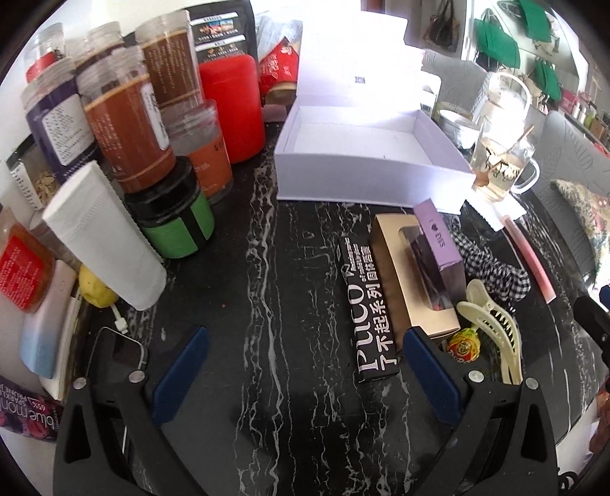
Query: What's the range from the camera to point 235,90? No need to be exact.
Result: Roughly 9 inches
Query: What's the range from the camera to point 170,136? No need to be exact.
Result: Roughly 7 inches
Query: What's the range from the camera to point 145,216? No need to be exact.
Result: Roughly 6 inches
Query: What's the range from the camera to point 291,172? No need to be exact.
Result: Roughly 9 inches
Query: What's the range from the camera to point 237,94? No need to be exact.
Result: Roughly 9 inches
